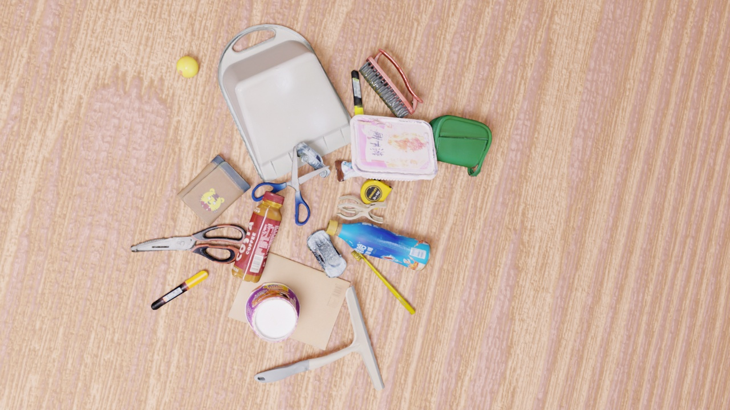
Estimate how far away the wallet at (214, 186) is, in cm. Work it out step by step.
Edge pixels: (192, 211), (234, 169)
Real size across the view ≈ 11.5 cm
Size in pixels = √((234 − 192)² + (211 − 169)²) = 59 px
Focal length ≈ 520 px
Depth = focal length × real size ÷ size in pixels = 520 × 11.5 ÷ 59 = 101.4 cm
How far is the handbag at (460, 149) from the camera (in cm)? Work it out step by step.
Edge pixels: (434, 141), (491, 141)
Real size across the view ≈ 12.1 cm
Size in pixels = 491 − 434 = 57 px
Depth = focal length × real size ÷ size in pixels = 520 × 12.1 ÷ 57 = 110.4 cm
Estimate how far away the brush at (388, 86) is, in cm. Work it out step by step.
Edge pixels: (369, 56), (414, 112)
Real size across the view ≈ 14.7 cm
Size in pixels = √((414 − 369)² + (112 − 56)²) = 72 px
Depth = focal length × real size ÷ size in pixels = 520 × 14.7 ÷ 72 = 106.2 cm
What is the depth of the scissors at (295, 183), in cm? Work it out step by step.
Edge pixels: (327, 166), (295, 223)
Real size across the view ≈ 12.9 cm
Size in pixels = √((327 − 295)² + (223 − 166)²) = 65 px
Depth = focal length × real size ÷ size in pixels = 520 × 12.9 ÷ 65 = 103.2 cm
